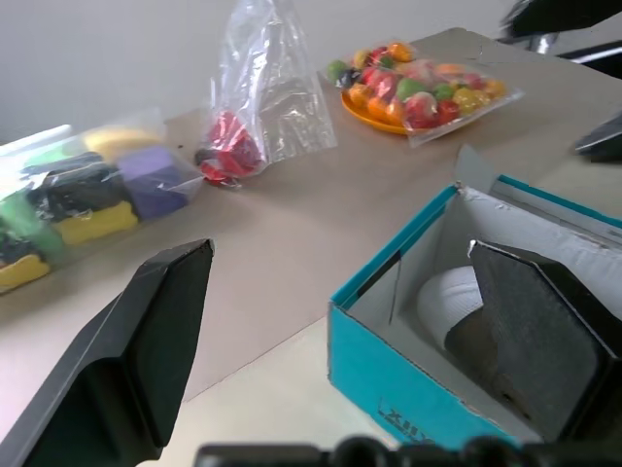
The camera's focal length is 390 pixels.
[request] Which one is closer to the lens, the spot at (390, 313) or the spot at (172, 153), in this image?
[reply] the spot at (390, 313)
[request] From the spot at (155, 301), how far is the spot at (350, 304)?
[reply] Around 14cm, point to point.
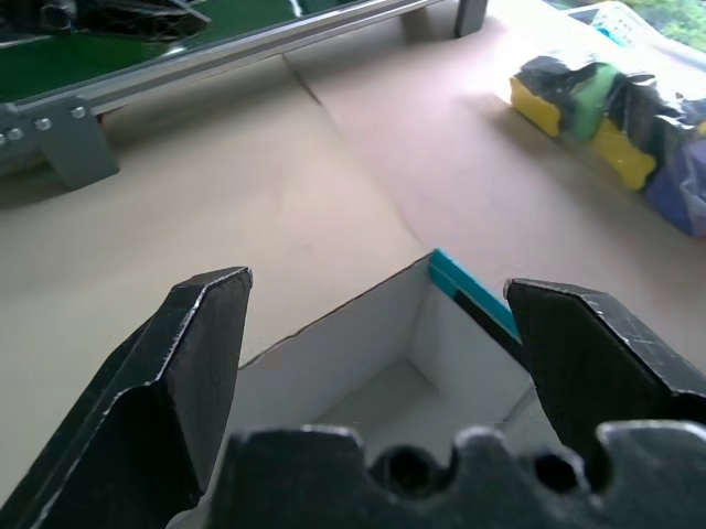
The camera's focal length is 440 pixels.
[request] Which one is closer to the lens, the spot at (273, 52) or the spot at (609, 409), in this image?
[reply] the spot at (609, 409)
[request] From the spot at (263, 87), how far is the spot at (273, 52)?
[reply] Around 6cm, point to point.
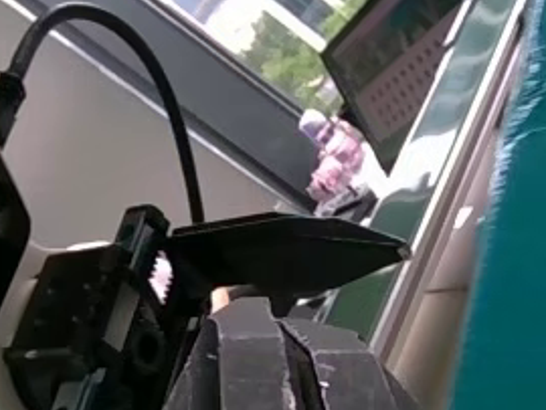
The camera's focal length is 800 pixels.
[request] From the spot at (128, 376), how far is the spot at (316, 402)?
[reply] Around 15cm, point to point.
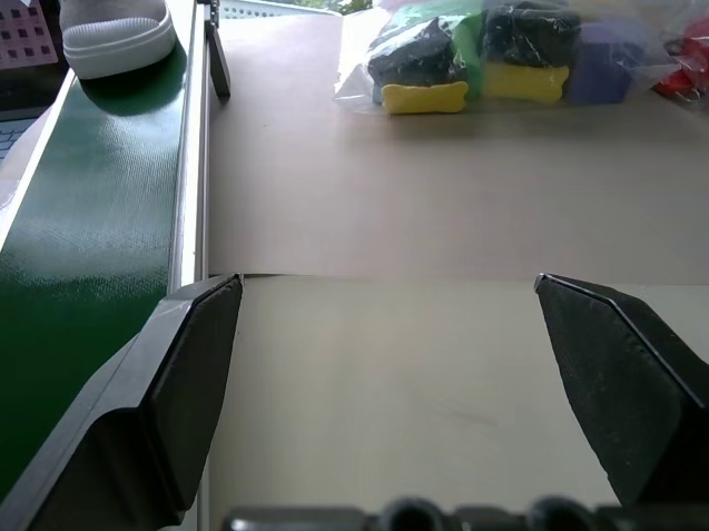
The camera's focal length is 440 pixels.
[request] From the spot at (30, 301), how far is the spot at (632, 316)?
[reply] Around 21cm, point to point.
